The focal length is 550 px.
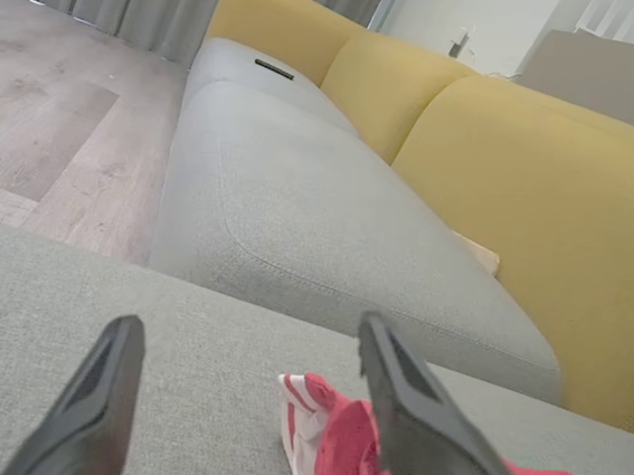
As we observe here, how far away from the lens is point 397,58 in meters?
2.046

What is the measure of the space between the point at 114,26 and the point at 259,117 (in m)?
2.729

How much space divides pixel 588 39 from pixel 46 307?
1.779 metres

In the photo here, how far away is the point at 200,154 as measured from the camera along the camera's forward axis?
95.4 centimetres

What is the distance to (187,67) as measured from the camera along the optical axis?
11.648 feet

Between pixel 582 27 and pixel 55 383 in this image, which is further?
pixel 582 27

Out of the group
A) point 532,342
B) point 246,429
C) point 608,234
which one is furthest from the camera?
point 608,234

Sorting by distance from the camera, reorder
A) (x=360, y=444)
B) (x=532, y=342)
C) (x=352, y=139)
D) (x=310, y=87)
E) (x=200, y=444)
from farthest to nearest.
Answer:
(x=310, y=87) > (x=352, y=139) > (x=532, y=342) > (x=200, y=444) > (x=360, y=444)

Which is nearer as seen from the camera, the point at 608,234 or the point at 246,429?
the point at 246,429

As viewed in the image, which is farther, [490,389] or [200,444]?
[490,389]

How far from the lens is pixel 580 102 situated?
1.611m

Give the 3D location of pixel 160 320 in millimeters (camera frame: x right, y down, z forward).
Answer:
(-101, 53, 342)

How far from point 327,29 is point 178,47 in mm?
1215

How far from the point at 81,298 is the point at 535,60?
1.881 m

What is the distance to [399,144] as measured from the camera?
1.796 m

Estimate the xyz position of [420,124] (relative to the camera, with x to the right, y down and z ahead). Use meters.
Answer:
(0.297, -0.327, 1.679)

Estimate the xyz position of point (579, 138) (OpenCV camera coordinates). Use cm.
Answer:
(48.4, -18.3, 109.7)

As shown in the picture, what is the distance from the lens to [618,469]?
0.477 meters

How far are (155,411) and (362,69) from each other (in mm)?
2199

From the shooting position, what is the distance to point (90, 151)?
1.551 metres

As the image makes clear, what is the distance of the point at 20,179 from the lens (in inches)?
47.49

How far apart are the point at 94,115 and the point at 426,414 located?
1.984 meters

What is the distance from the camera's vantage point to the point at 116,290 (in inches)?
14.06
